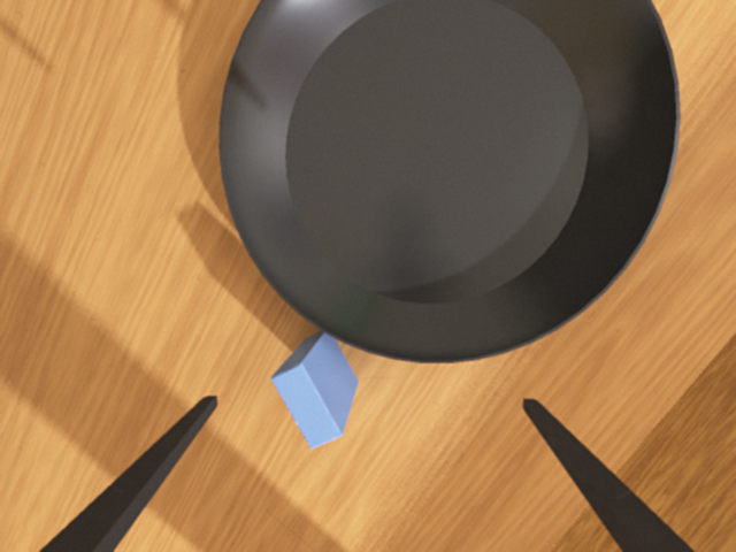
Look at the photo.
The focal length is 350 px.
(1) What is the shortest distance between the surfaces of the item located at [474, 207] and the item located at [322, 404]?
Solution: about 6 mm
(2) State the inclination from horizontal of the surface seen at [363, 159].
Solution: about 0°
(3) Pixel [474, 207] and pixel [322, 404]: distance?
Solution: about 132 mm
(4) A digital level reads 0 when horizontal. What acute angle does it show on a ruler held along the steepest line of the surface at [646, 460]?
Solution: about 90°
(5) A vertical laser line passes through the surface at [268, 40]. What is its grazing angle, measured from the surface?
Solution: about 44°
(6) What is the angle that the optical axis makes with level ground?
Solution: about 80°
